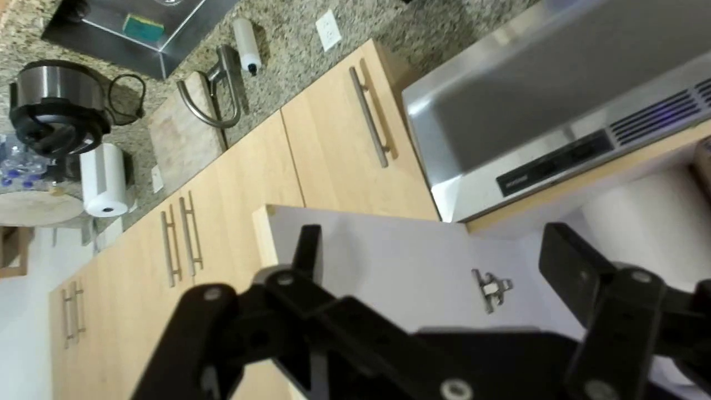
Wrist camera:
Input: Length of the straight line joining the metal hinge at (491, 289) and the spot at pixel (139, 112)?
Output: Roughly 146.5 centimetres.
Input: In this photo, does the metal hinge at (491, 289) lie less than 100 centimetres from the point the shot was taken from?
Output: Yes.
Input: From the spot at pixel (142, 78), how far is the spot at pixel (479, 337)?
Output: Roughly 158.8 centimetres.
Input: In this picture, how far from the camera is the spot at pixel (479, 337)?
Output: Roughly 9.5 centimetres.
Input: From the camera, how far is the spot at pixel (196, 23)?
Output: Roughly 135.0 centimetres.
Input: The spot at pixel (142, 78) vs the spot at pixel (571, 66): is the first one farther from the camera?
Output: Yes.
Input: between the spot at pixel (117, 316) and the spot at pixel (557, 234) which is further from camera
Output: The spot at pixel (117, 316).
